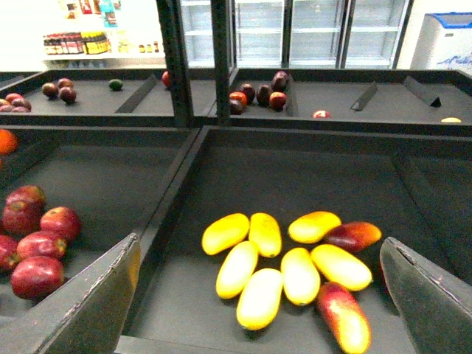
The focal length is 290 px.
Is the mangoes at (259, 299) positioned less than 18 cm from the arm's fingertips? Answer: No
